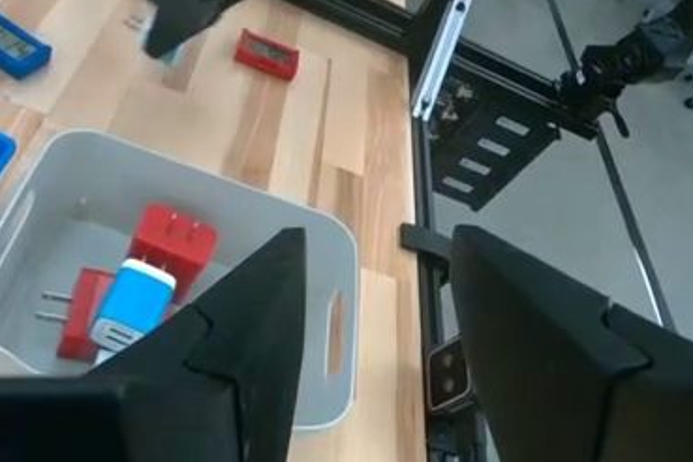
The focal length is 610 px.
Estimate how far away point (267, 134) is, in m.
0.548
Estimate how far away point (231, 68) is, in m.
0.588
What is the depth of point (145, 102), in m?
0.508
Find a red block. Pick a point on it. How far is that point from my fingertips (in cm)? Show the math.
Where the fingertips would meet: pixel (388, 254), depth ≈ 11.0 cm
Red block: pixel (173, 241), depth ≈ 36.1 cm
Forward = object depth - fingertip depth = 36.1 - 11.0 = 25.1 cm
Right of the fingertips ≈ -10.4 cm
Down from the fingertips ≈ 3.7 cm
Straight-line distance = sqrt(forward^2 + right^2 + down^2) = sqrt(25.1^2 + (-10.4)^2 + 3.7^2) = 27.4 cm
